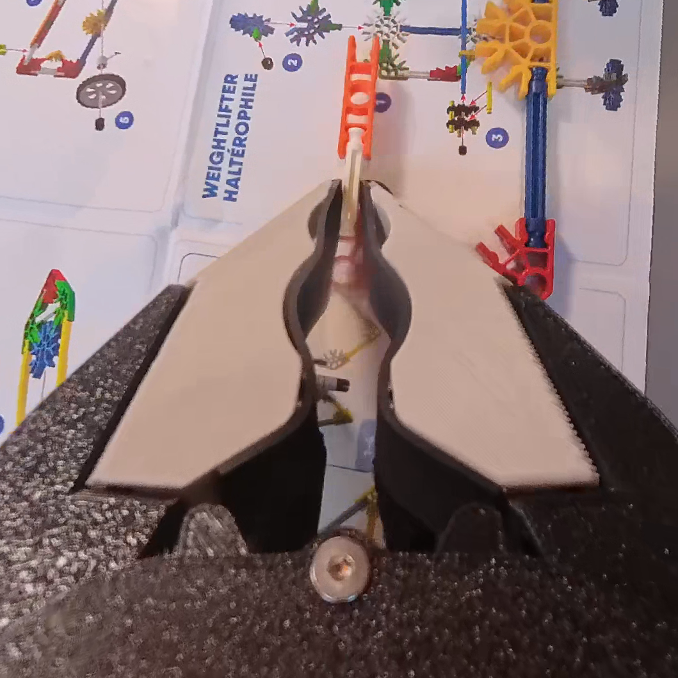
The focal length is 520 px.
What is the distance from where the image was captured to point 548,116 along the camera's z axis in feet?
0.474

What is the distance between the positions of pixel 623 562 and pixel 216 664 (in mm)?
43

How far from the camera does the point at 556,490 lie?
6.8 centimetres

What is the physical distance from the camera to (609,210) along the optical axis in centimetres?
14.2

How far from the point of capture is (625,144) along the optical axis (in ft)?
0.462

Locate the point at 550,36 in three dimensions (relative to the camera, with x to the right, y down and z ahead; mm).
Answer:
(64, -92, 138)

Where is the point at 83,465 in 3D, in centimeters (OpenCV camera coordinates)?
(-3.2, 1.5, 7.1)

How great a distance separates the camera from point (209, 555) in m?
0.062

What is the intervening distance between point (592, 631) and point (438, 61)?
15.1 centimetres

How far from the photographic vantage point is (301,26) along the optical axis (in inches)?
6.23

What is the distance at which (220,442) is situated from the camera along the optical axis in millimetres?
73

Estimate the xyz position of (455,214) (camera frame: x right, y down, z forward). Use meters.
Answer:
(0.036, -0.039, 0.150)

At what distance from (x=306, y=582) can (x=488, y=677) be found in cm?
1.8

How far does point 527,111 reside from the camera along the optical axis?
0.464ft

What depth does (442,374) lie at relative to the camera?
0.081 metres
